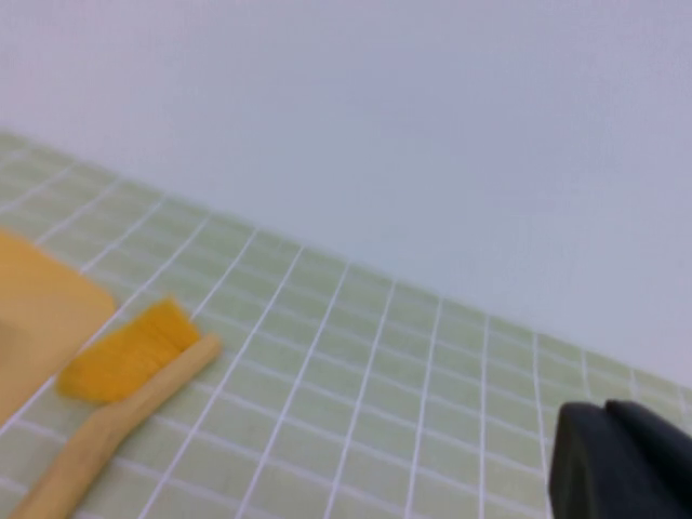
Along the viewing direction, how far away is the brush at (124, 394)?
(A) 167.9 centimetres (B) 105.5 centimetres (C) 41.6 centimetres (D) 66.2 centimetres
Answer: (C) 41.6 centimetres
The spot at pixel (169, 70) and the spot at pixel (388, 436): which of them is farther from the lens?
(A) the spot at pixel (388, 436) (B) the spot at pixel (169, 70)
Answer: (B) the spot at pixel (169, 70)
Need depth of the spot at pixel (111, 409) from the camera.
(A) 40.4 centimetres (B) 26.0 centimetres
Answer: (A) 40.4 centimetres
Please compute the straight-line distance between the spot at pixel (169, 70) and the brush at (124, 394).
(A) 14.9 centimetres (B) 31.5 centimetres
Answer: (B) 31.5 centimetres
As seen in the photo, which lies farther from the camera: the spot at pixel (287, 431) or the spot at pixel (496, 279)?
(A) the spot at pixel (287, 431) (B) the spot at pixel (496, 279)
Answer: (B) the spot at pixel (496, 279)
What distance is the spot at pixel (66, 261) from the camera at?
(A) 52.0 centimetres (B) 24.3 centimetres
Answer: (A) 52.0 centimetres
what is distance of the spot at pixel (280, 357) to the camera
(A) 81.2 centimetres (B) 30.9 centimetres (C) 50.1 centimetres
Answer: (C) 50.1 centimetres
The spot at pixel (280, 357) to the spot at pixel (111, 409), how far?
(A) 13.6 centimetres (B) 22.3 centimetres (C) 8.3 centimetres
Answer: (A) 13.6 centimetres
